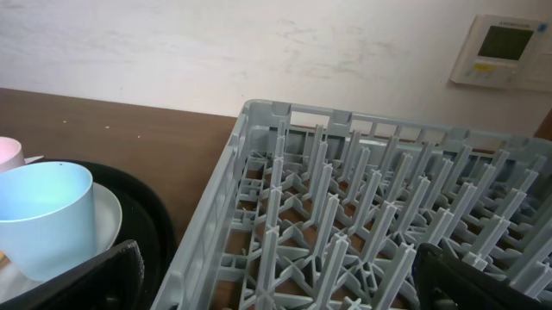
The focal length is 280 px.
### how should u move the fingers to reach the plate located at (15, 284) (side, height, depth)
Use centimeters.
22.2 centimetres to the left; 13.0 centimetres down; 9.8 centimetres forward

### L/R offset to the blue cup from the tips in centimeters?
20.9 centimetres to the left

### Along the approach direction, how far must the gripper still advance to reach the blue cup in centimeters?
14.3 centimetres

